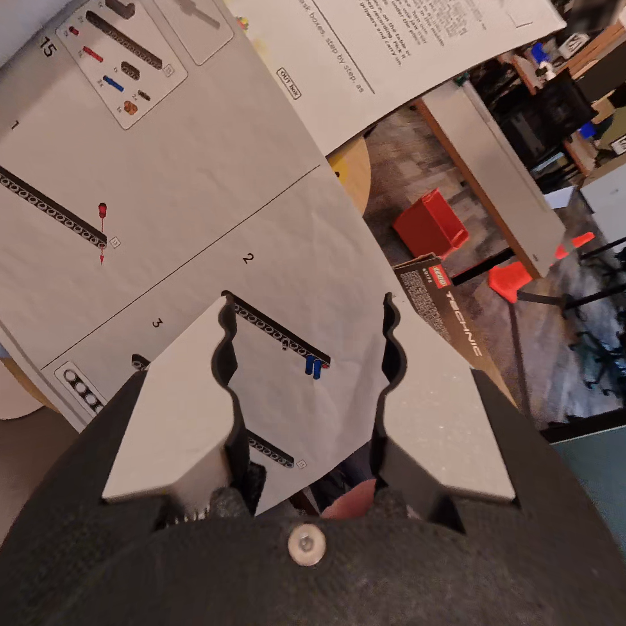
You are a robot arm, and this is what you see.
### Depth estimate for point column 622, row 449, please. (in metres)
0.341 m

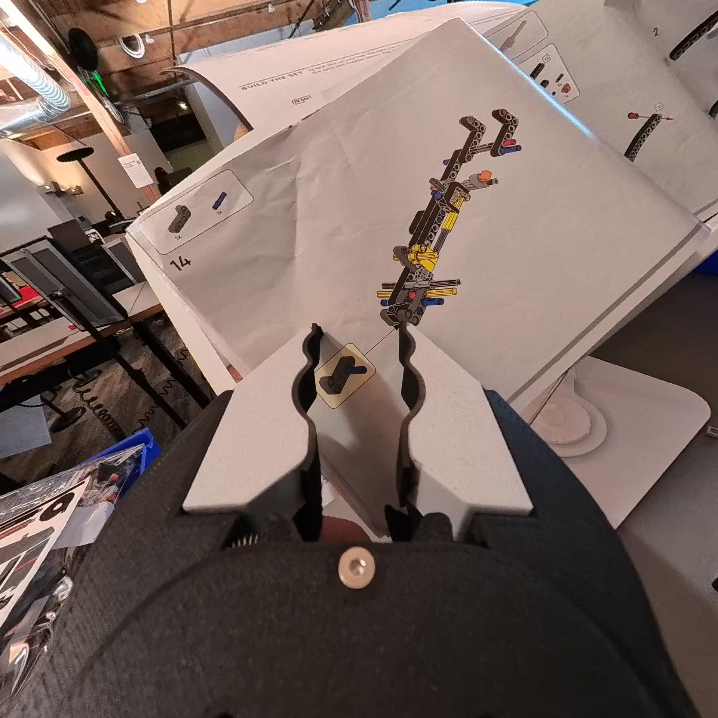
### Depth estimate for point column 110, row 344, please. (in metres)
1.182 m

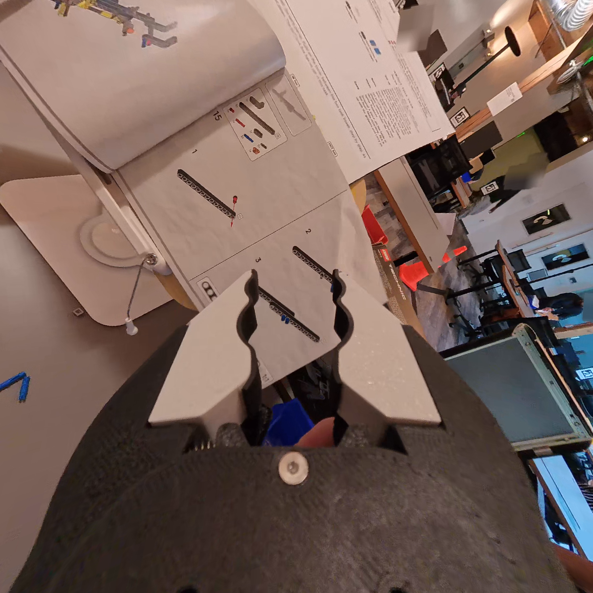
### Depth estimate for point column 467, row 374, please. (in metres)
0.493 m

